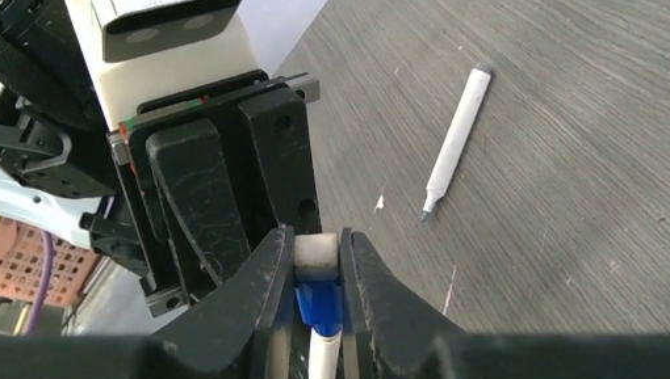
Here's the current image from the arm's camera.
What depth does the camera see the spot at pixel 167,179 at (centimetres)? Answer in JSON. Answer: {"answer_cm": 18.1}
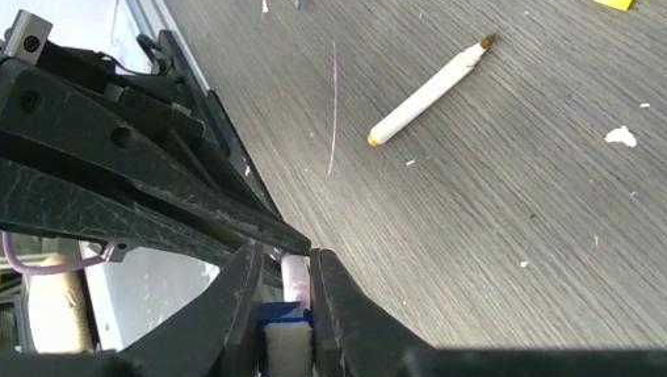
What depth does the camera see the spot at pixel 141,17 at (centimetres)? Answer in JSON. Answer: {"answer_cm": 65.9}
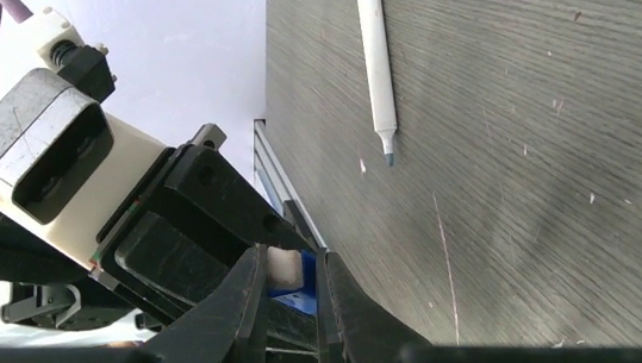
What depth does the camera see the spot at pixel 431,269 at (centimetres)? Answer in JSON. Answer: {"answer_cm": 26.9}
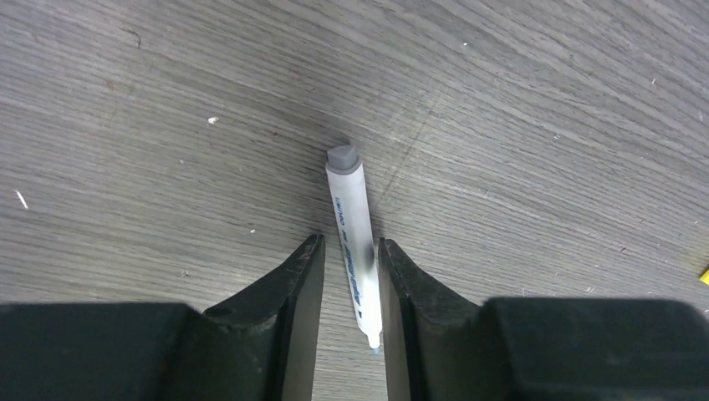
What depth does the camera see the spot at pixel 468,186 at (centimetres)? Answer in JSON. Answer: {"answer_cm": 15.0}
